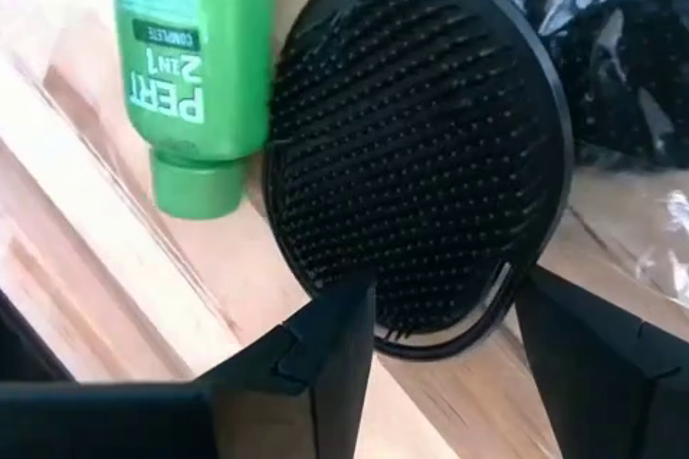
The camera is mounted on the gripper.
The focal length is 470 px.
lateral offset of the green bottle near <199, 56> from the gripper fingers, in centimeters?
5.2 cm to the left

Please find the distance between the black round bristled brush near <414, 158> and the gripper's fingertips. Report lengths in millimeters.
33 mm

